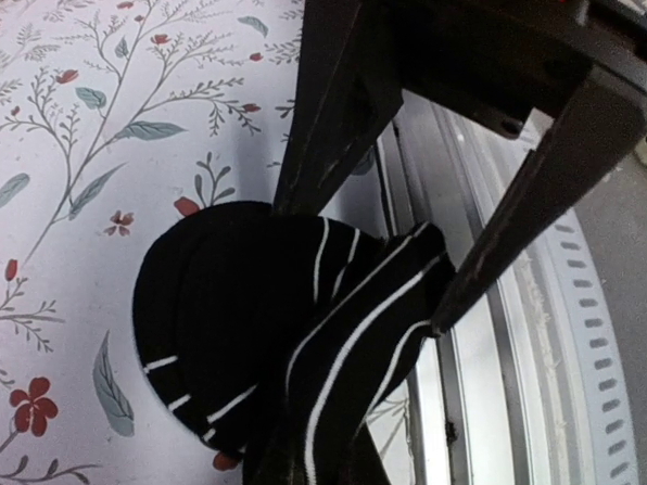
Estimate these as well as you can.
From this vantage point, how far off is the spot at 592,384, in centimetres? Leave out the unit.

13.2

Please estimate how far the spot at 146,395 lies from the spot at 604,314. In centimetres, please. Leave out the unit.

20.9

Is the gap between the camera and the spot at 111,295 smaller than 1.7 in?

No.

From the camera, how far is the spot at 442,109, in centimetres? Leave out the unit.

19.8

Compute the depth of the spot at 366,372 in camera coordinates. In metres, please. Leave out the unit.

0.083

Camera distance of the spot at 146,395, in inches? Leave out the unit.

3.7

